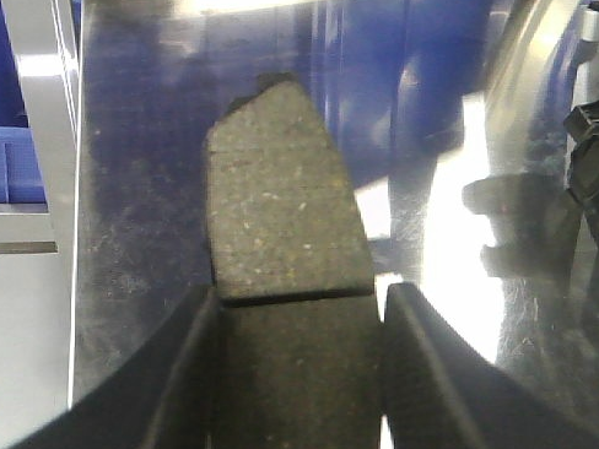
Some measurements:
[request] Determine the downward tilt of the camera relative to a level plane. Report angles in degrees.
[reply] ~51 degrees.
